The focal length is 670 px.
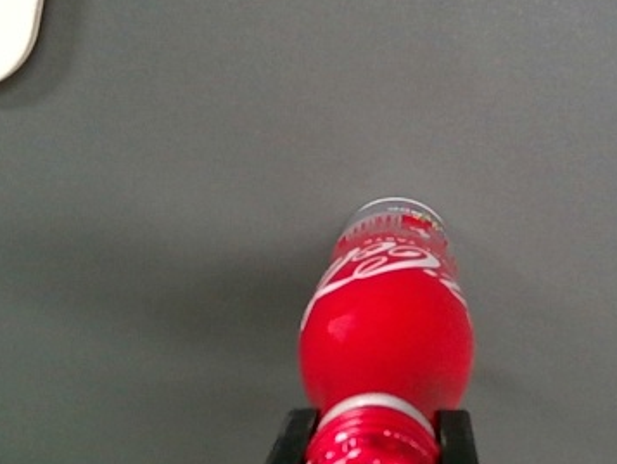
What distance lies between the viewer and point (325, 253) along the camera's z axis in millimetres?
298

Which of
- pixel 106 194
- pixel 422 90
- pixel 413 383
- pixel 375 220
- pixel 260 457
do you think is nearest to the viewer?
pixel 413 383

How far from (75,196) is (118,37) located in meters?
0.071

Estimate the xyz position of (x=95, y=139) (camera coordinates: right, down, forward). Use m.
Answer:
(-0.089, -0.039, 0.298)

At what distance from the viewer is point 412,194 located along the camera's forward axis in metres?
0.286

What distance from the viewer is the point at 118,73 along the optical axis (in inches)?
11.40

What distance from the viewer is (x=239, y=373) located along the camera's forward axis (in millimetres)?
317

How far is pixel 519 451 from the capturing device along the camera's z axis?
0.314 m

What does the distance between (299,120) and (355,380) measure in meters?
0.155

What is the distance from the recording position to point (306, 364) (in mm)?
174

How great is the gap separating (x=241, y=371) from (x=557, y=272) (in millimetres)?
152

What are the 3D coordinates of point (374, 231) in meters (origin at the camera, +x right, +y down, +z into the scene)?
(0.023, 0.000, 0.227)

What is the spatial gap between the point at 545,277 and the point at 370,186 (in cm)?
8.9

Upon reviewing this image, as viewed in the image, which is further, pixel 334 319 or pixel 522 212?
pixel 522 212

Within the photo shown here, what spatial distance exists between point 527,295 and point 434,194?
0.210 feet

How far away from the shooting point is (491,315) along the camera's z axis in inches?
11.72

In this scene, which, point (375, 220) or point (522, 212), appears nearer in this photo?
point (375, 220)

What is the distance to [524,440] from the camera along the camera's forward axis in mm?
312

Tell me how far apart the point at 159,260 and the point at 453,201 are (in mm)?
132

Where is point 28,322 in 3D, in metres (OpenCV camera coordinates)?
(-0.124, 0.041, 0.323)

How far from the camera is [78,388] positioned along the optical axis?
329mm

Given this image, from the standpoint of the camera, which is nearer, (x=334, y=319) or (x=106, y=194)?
(x=334, y=319)

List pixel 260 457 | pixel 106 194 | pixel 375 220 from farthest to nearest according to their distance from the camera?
pixel 260 457, pixel 106 194, pixel 375 220
